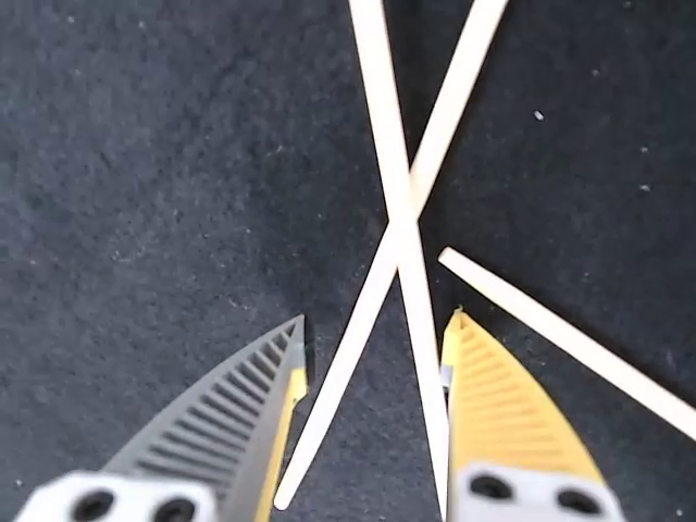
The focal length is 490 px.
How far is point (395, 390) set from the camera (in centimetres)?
12.8

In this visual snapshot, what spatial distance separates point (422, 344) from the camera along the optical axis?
0.398ft

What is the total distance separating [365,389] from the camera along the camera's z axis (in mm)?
130

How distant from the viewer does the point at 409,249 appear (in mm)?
113

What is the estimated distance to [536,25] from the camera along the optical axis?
9.8 centimetres

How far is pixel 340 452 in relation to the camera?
0.449 ft

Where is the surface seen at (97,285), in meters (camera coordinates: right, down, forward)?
(-0.064, 0.008, 0.133)

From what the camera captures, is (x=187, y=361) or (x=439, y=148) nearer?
(x=439, y=148)

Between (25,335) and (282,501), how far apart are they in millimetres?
88

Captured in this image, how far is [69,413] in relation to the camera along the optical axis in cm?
14.8

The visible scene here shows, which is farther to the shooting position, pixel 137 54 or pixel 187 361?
pixel 187 361

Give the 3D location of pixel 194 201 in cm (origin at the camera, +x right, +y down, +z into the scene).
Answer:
(-3.5, -1.3, 12.1)

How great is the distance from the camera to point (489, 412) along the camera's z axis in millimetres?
91

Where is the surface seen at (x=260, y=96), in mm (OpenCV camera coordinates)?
(-17, -35, 111)

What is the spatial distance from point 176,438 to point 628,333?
10.0cm

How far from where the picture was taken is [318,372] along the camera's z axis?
0.427ft

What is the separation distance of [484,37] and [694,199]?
5.6cm

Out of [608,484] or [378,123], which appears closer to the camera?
[378,123]

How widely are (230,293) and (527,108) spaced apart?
0.082 metres

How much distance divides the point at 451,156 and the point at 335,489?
0.320 feet

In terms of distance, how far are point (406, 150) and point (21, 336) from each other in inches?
4.70
